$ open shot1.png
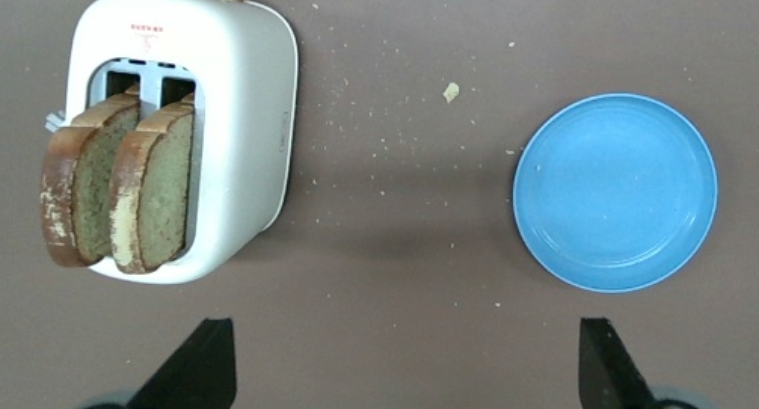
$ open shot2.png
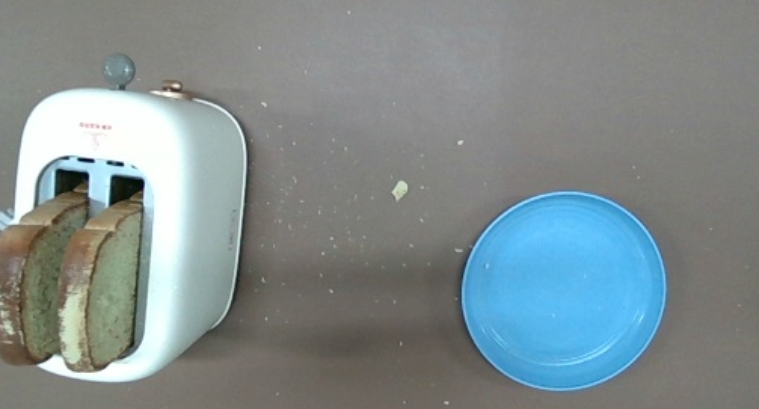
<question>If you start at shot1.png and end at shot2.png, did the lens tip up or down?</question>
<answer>up</answer>
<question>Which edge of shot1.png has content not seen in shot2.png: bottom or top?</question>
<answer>bottom</answer>
